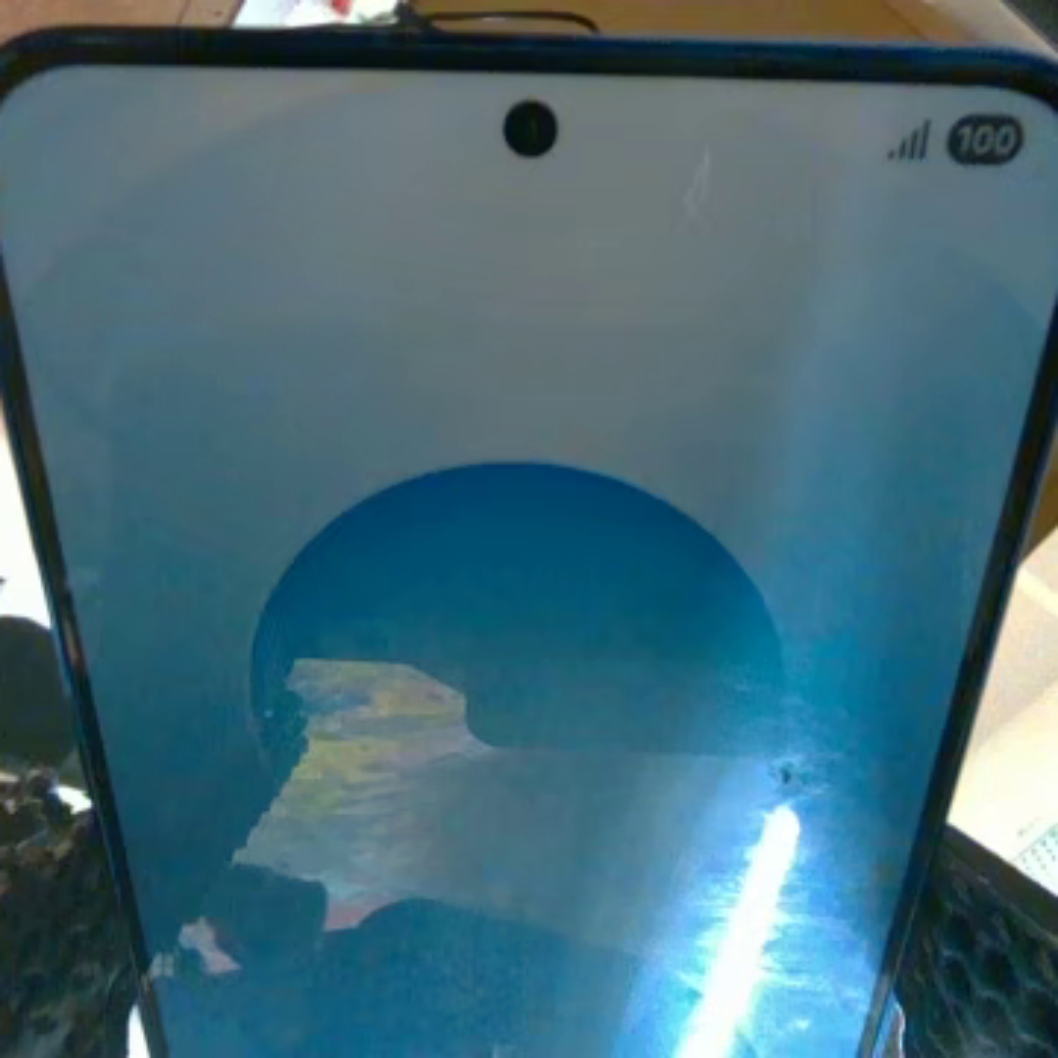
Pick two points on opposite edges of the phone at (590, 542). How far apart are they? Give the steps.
Actual size ≈ 7.8 cm
Opposite edges: (36, 542), (1021, 542)
Size in pixels = 1021 - 36 = 985 px
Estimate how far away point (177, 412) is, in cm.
7.2
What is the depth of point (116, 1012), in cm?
9.1
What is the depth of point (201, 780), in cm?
8.4
